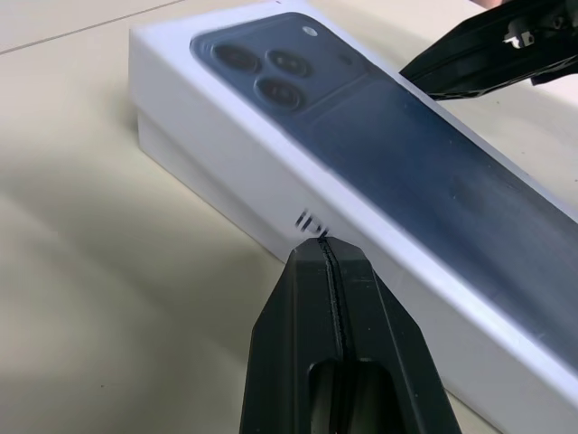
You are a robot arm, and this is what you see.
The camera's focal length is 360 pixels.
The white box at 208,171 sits 110 millimetres from the camera.
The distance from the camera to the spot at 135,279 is 104 millimetres.
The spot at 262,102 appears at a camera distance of 99 millimetres.
